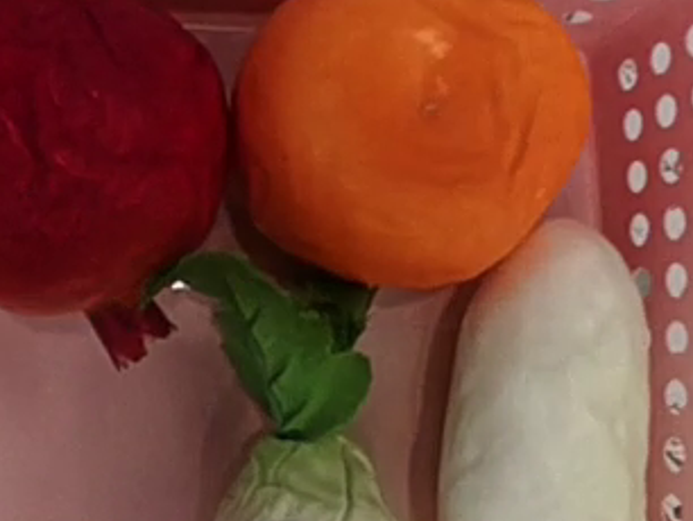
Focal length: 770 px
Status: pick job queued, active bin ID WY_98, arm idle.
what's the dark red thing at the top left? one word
Pomegranate

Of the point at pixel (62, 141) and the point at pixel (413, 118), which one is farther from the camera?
point at pixel (413, 118)

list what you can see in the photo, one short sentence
A dark red pomegranate, a round orange fruit, a long whitish vegetable-like item and a pale green item with green leaves, all in a pink basket with holes.

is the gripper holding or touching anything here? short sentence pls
No gripper is visible in the photo, so nothing can be seen being held or touched.

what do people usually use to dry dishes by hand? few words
A dish towel

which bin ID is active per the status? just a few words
Bin WY_98

